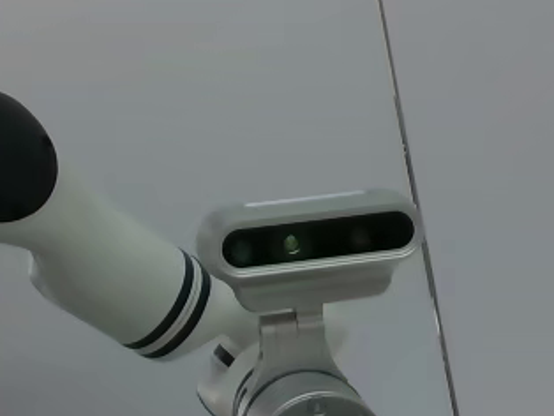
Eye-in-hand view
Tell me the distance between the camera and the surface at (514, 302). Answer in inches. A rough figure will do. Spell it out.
Thirty-three inches.

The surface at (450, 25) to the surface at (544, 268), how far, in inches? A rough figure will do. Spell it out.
Eight inches.

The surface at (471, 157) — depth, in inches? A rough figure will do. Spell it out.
Thirty-three inches.

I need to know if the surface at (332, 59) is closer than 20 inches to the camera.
No.

